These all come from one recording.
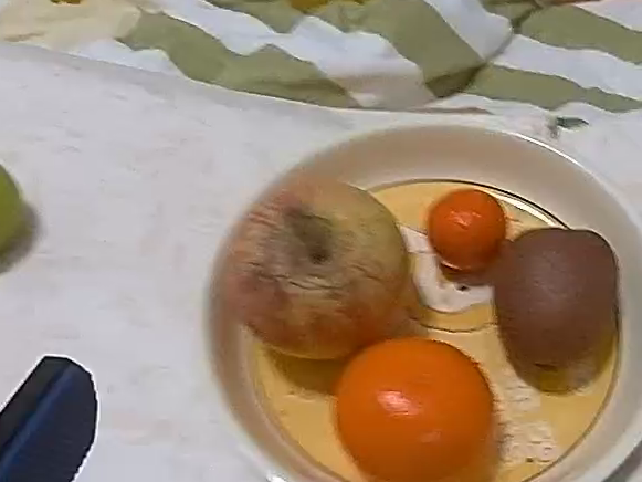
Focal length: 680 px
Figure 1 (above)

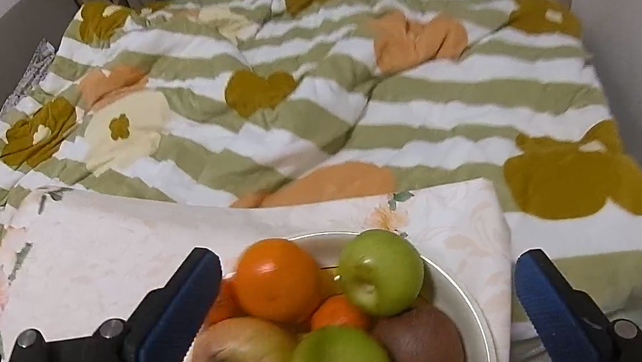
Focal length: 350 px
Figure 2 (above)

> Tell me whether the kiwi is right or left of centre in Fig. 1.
right
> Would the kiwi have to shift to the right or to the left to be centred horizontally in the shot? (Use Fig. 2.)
left
